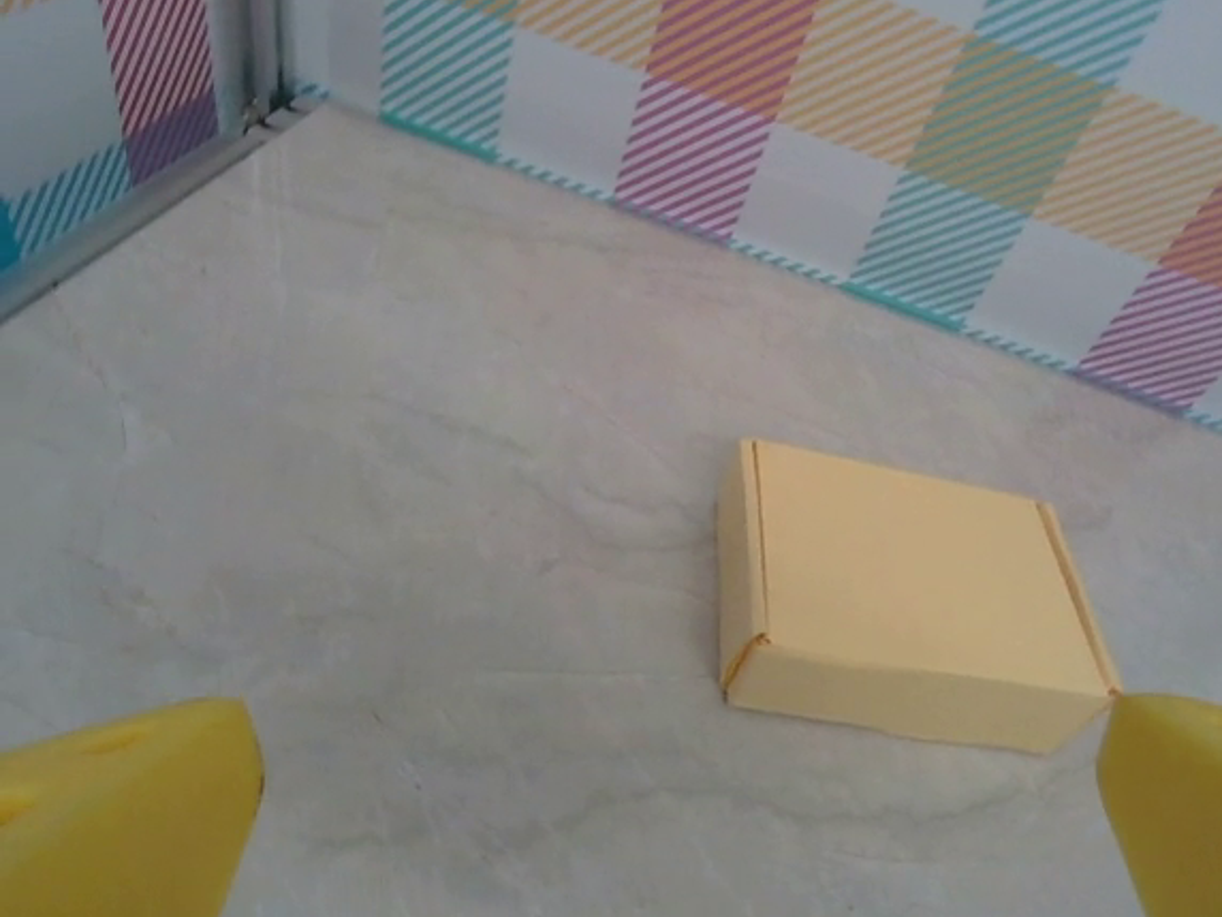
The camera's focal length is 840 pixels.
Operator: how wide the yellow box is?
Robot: ~158 millimeters
